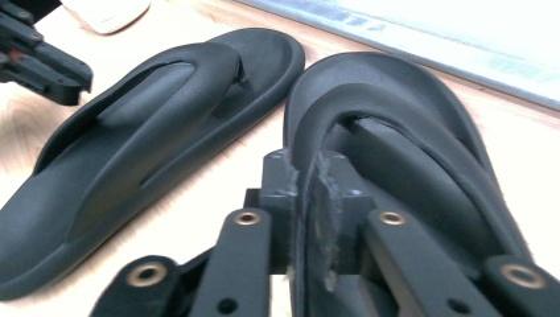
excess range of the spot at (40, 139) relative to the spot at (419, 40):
2.8 inches.
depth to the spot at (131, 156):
6.8 inches.
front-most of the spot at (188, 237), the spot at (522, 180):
The spot at (522, 180).
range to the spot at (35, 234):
7.5 inches.
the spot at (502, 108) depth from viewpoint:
7.0 inches.
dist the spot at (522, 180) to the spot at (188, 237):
7.9 inches.
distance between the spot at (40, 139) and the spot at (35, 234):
5.6 inches.
